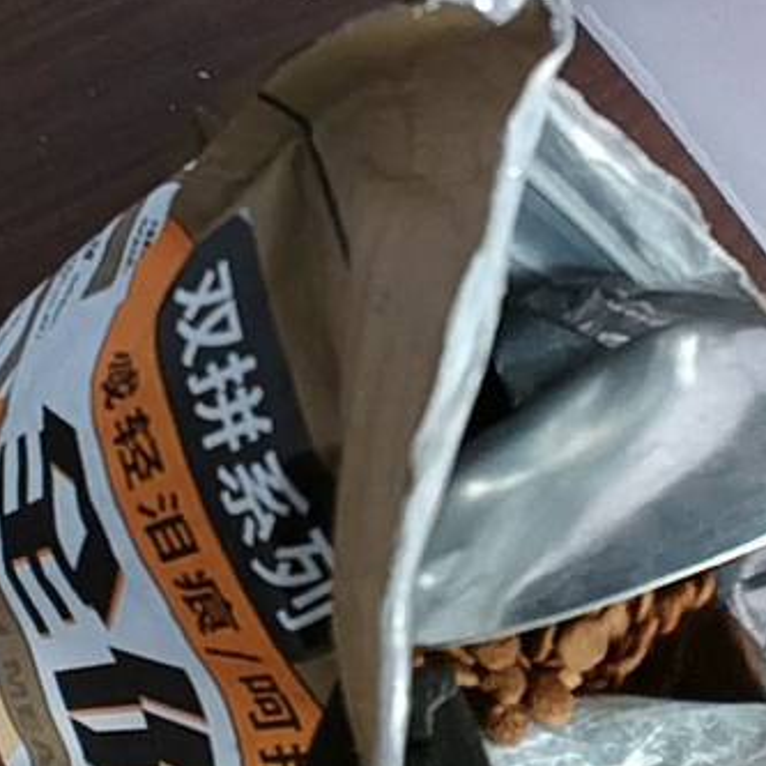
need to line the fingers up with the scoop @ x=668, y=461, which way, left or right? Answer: right
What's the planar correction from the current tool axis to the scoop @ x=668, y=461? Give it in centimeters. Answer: right 3.5 centimeters, up 2.9 centimeters
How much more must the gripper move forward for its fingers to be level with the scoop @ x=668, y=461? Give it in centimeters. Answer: about 1.5 centimeters
